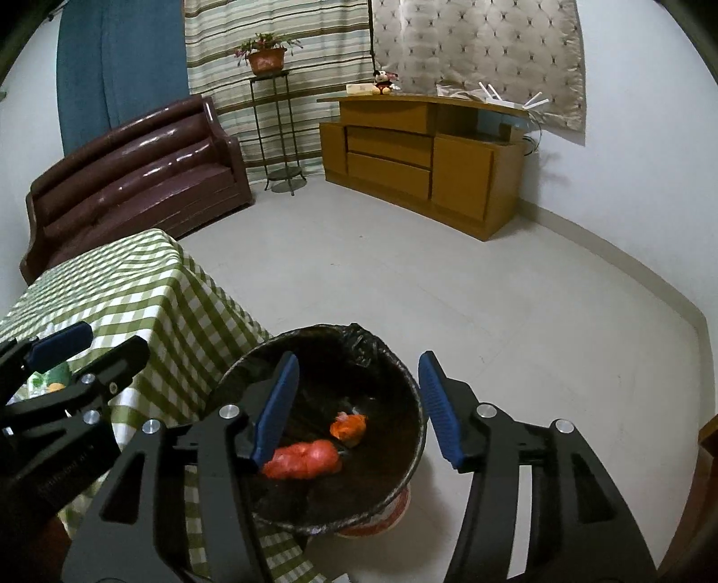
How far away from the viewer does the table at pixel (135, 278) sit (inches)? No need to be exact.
9
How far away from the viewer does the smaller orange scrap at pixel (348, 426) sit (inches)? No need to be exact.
11
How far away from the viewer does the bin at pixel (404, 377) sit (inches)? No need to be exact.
10
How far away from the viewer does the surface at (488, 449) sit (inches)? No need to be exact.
2
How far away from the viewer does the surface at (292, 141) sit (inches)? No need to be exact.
74
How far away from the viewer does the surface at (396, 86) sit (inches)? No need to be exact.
54
